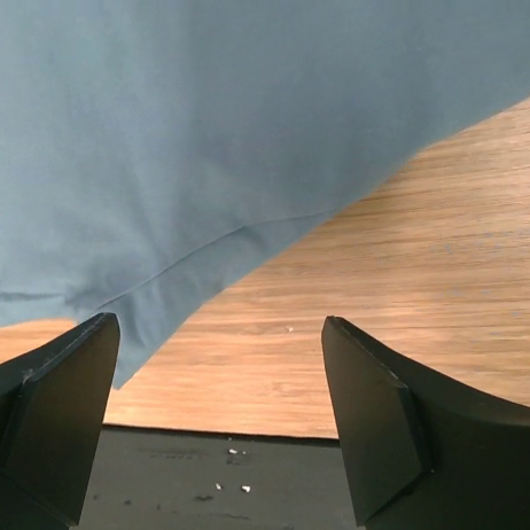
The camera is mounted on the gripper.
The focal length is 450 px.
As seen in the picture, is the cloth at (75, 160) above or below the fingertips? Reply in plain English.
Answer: The cloth at (75, 160) appears above the fingertips in the picture.
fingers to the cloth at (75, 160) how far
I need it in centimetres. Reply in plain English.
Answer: 10.3 centimetres, roughly.
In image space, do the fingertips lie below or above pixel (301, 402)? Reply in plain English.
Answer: In the shot, the fingertips are above pixel (301, 402).
